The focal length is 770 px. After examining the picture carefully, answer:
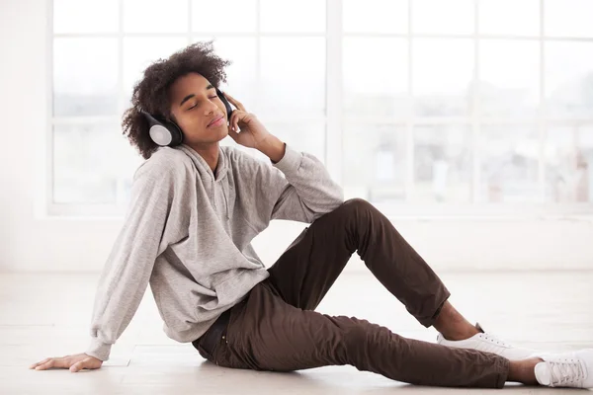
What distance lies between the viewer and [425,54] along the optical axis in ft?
16.0

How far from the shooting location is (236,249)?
2.12m

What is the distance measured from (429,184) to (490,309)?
1871 mm

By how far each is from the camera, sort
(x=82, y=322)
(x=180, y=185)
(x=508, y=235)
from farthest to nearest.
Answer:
1. (x=508, y=235)
2. (x=82, y=322)
3. (x=180, y=185)

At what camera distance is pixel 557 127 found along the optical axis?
4.94m

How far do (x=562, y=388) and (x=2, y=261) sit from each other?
3545 millimetres

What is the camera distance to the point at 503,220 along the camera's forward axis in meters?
4.65

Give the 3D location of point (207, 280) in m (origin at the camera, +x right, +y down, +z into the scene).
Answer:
(-0.24, 0.23, 2.11)

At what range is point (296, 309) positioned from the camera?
2.08 meters

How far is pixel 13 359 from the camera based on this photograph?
2.34 m

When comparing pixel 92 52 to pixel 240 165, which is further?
pixel 92 52

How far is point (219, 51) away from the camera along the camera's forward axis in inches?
189

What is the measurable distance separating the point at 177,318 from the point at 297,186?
0.51 meters

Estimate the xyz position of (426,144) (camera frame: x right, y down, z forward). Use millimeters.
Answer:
(833, -339, 4957)

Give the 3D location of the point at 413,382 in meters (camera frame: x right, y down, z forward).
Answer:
(0.30, 0.48, 1.99)

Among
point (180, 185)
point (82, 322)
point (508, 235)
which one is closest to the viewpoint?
point (180, 185)

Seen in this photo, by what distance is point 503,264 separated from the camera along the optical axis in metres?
4.66

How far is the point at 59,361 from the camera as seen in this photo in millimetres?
2143

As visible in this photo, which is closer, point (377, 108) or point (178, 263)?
point (178, 263)

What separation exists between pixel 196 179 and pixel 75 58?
118 inches

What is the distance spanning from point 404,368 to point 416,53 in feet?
10.6

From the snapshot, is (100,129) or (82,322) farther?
(100,129)

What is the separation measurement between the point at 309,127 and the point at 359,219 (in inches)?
106
